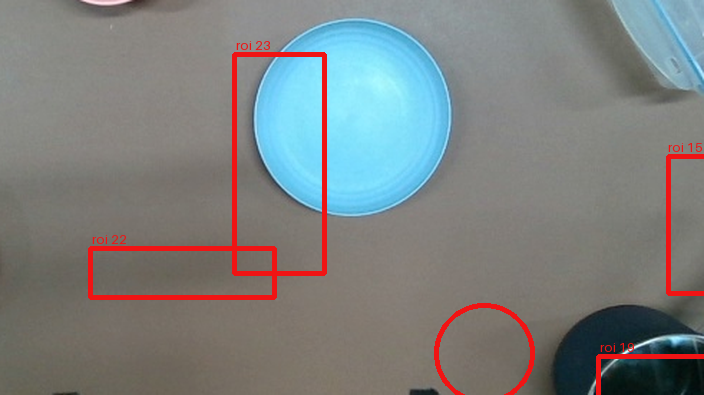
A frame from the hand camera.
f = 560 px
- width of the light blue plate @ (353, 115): 204 millimeters
